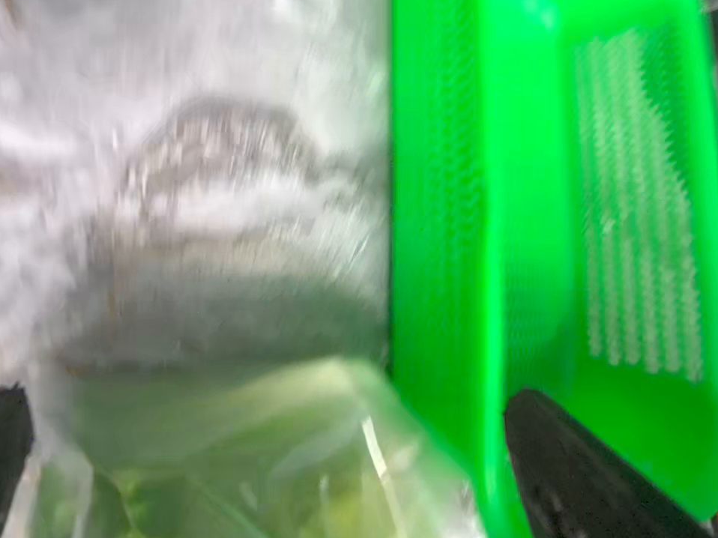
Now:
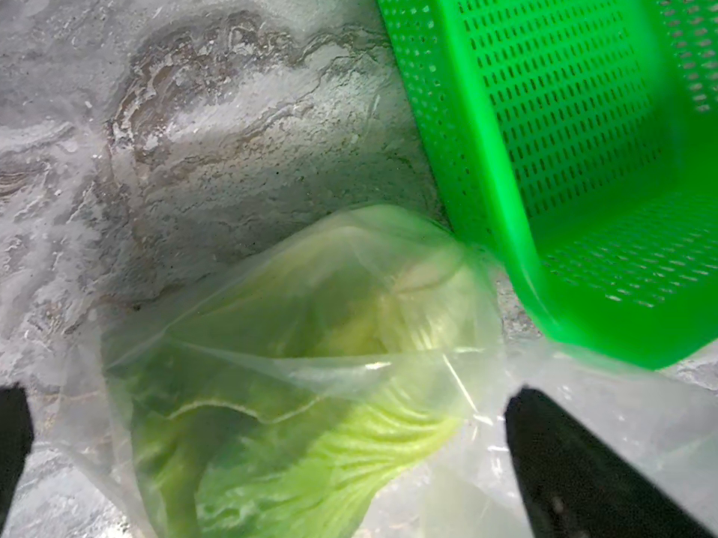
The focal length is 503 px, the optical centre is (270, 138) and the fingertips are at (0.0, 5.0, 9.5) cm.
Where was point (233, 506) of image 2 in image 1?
out of view
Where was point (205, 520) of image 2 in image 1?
out of view
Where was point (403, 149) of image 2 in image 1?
[372, 299]
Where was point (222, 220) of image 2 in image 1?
[199, 312]
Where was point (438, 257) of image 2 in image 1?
[415, 442]
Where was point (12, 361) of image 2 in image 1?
out of view
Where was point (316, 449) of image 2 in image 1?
out of view
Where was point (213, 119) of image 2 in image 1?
[222, 206]
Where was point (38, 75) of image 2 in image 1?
[76, 91]
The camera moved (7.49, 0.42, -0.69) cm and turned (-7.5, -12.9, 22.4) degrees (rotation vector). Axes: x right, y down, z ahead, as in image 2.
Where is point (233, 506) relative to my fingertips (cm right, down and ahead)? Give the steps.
Match in image 1: out of view, so can't triangulate
Depth by eye ≈ 17.9 cm
Right of the camera ≈ -1.3 cm
Down from the camera ≈ 12.3 cm
Offset = (right, down, depth) − fingertips = (-1.3, 12.3, 17.9) − (0.0, 5.0, 9.5) = (-1.3, 7.3, 8.4) cm
Between the fingers? no
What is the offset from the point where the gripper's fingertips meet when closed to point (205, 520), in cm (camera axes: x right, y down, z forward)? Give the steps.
Match in image 1: out of view, so can't triangulate
Depth by eye ≈ 17.9 cm
Right of the camera ≈ -2.3 cm
Down from the camera ≈ 12.8 cm
Offset = (right, down, depth) − fingertips = (-2.3, 12.8, 17.9) − (0.0, 5.0, 9.5) = (-2.3, 7.8, 8.4) cm
Between the fingers? no
